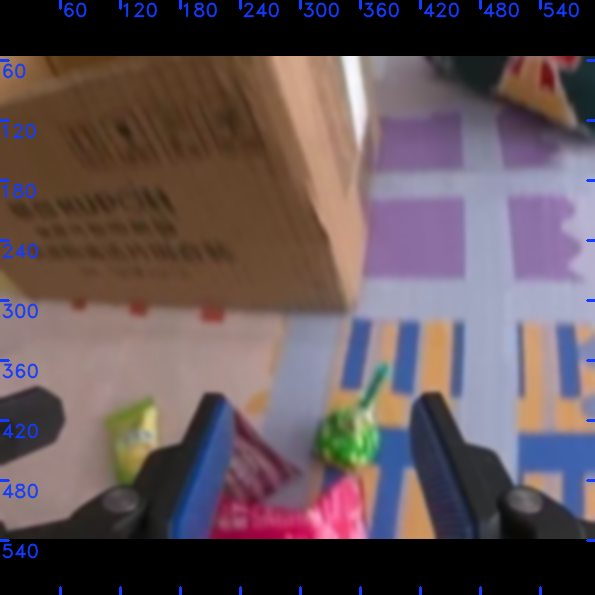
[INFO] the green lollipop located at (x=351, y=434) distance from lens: 18.3 centimeters
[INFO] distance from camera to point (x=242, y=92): 14.3 centimeters
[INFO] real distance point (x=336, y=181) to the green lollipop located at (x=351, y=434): 10.0 centimeters
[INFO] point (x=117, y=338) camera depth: 27.4 centimeters
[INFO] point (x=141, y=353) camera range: 26.4 centimeters
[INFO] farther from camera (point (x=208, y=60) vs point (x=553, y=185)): Point (x=553, y=185)
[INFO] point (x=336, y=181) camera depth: 19.7 centimeters
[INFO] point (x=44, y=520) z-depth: 21.3 centimeters
